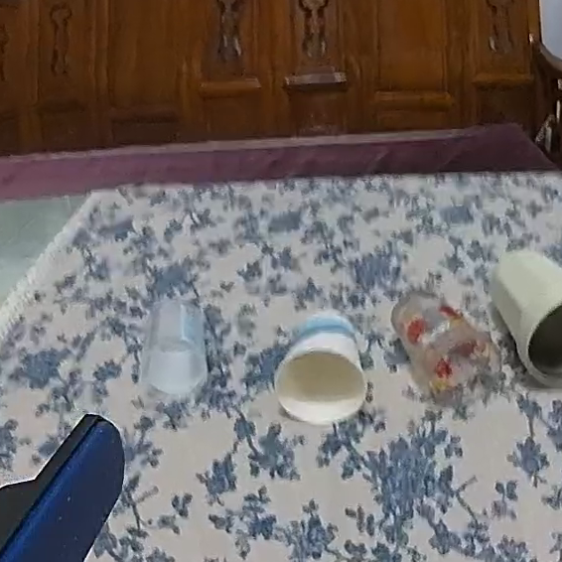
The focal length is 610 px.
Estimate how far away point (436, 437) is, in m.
0.46
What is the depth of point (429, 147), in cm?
140.8
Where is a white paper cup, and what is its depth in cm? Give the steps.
Pixel: (320, 382)
Opposite edges: (274, 378), (359, 361)
Apparent span = √((359 − 274)² + (378 − 361)²) = 87 px
Physical span ≈ 6.8 cm
Depth = focal length × physical span / apparent span = 610 × 6.8 / 87 = 47.7 cm
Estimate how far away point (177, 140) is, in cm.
155.9
